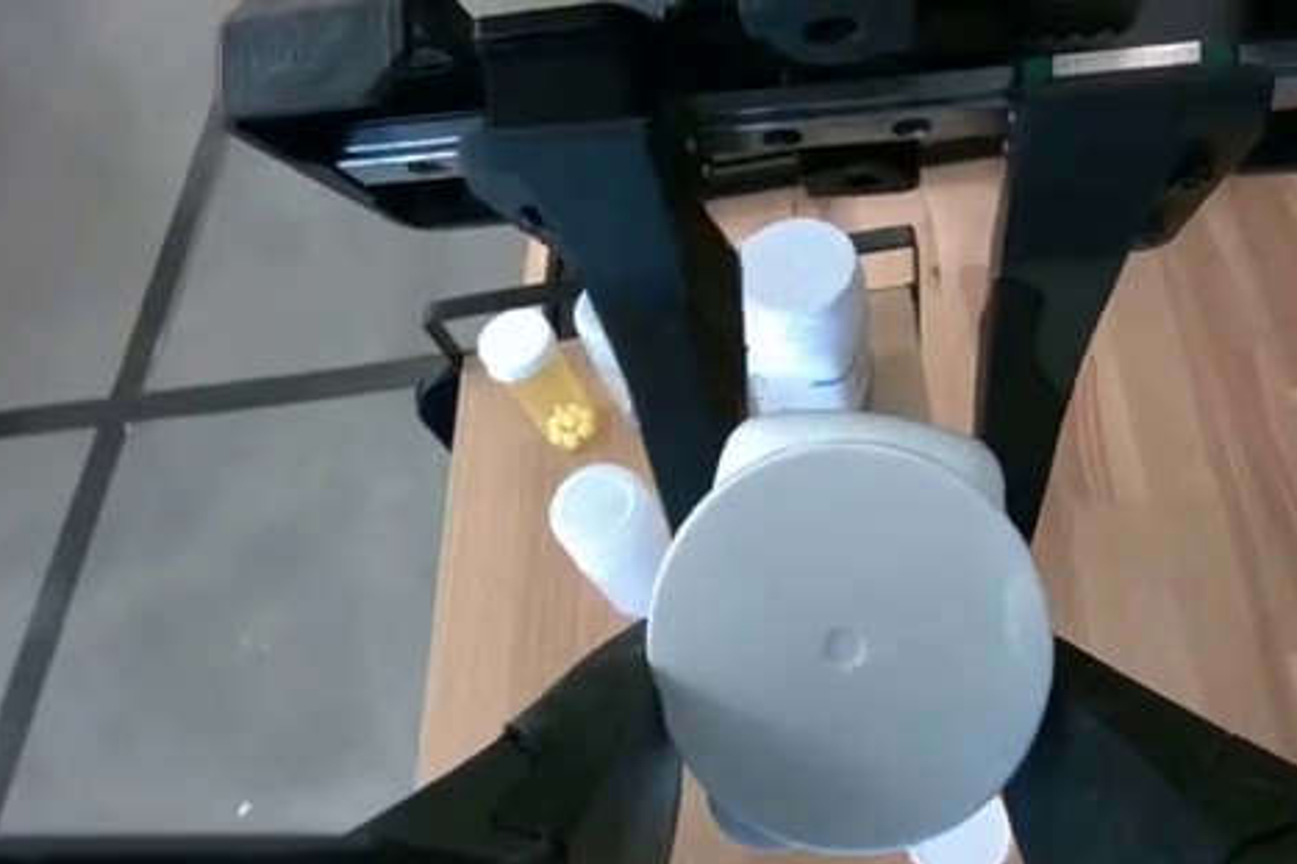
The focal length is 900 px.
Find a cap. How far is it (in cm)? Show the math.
Position in the image: (515, 348)
Edge pixels: (485, 360), (552, 327)
Size in pixels = √((552 - 485)² + (360 - 327)²) = 75 px
Physical size ≈ 2.6 cm
Depth = focal length · physical size / size in pixels = 900 · 2.6 / 75 = 31.2 cm
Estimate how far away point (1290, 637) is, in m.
0.424
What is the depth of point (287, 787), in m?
1.367
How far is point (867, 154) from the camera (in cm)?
16.2
